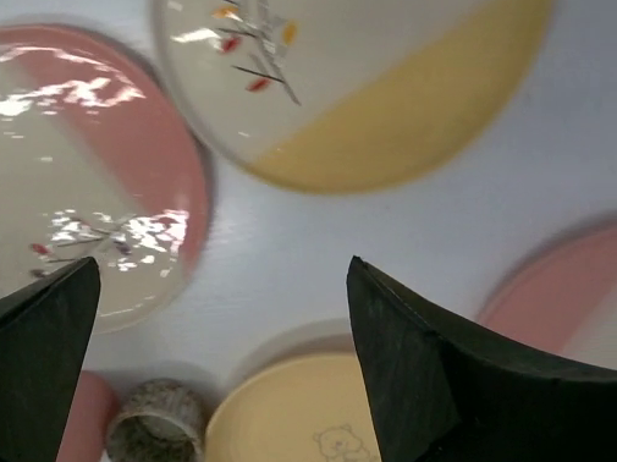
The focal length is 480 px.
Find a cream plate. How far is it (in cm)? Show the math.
Position in the image: (339, 54)
Endpoints: (160, 56), (533, 56)
Size in pixels = 533 − 160 = 373 px
Physical size ≈ 20.7 cm
Depth = focal length × physical size / size in pixels = 480 × 20.7 / 373 = 26.6 cm
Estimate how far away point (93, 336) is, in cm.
36.1
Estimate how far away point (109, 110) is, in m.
0.30
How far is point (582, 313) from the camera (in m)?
0.30
